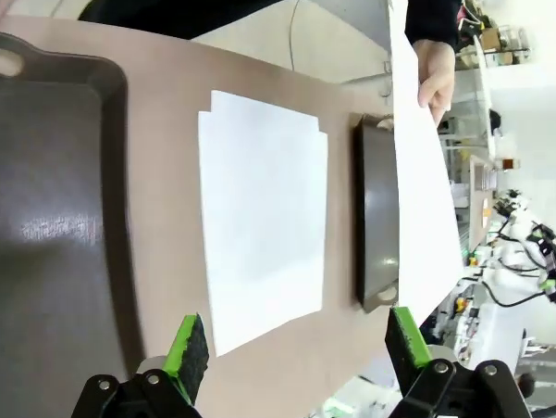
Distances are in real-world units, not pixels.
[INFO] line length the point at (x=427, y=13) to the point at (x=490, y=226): 265.7 centimeters
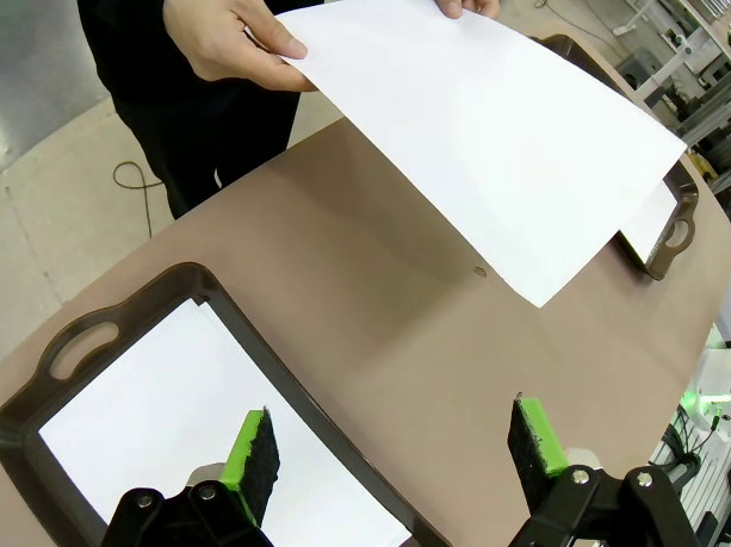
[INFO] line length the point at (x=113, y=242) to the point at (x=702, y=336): 154.1 centimeters
